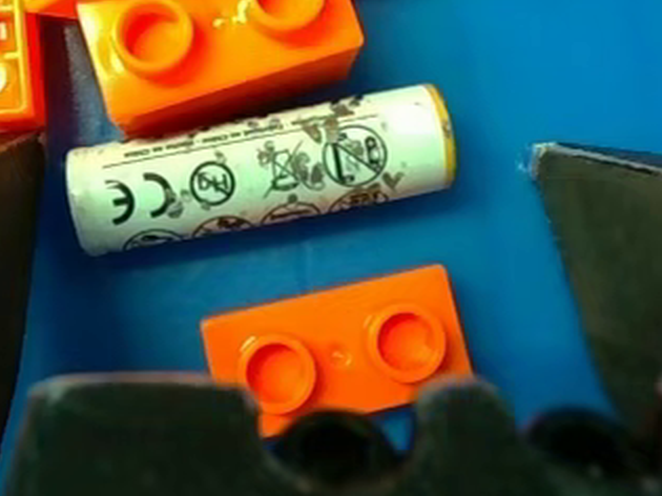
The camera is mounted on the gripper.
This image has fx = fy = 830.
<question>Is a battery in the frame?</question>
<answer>Yes</answer>
